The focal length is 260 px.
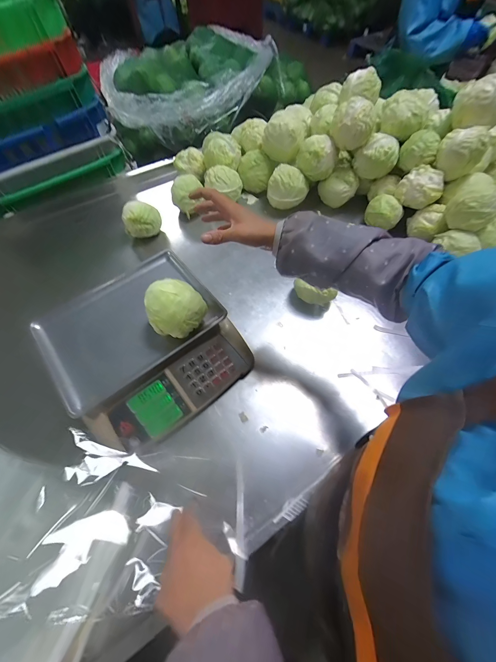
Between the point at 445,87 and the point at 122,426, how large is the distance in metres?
1.66

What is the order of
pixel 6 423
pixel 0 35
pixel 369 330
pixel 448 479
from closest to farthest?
pixel 448 479 < pixel 369 330 < pixel 0 35 < pixel 6 423

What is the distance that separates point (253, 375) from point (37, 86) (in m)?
1.15

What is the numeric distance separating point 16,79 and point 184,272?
0.88 m

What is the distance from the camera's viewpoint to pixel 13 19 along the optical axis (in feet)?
2.39

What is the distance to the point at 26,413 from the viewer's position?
1165mm

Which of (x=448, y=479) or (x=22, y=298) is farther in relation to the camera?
(x=22, y=298)

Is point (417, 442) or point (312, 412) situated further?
point (312, 412)

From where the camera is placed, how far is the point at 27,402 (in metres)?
1.18

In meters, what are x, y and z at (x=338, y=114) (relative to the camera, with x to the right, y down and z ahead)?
(0.249, -0.595, 0.711)

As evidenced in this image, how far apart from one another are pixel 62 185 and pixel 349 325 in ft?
4.07

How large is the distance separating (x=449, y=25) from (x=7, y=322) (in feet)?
7.05

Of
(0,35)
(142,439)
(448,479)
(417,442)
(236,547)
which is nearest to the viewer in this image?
(448,479)

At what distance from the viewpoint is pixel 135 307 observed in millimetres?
582

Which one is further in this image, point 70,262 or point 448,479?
point 70,262

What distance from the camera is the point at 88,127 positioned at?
1.00m

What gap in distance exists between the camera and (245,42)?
186.8 cm

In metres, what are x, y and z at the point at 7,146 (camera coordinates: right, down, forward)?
(-0.823, -0.630, 0.885)

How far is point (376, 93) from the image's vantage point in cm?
75.5

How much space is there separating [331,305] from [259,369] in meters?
0.27

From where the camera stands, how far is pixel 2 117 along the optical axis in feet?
2.73

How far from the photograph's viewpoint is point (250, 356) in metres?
0.58

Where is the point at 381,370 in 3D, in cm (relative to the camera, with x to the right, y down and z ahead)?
(31.2, 9.2, 60.5)
